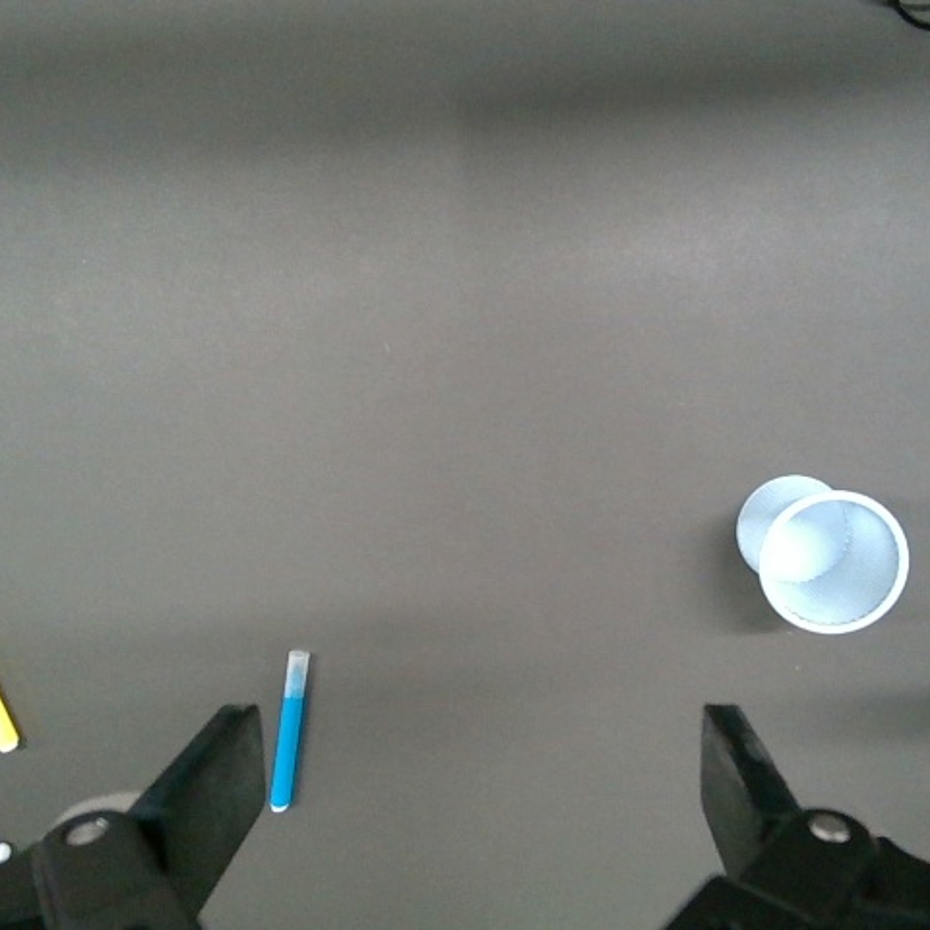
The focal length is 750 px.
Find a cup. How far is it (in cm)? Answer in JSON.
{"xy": [828, 551], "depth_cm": 53.3}
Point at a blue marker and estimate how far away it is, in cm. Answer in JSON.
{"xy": [299, 659], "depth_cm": 58.7}
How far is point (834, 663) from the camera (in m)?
0.563
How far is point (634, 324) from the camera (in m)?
0.543
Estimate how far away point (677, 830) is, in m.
0.587
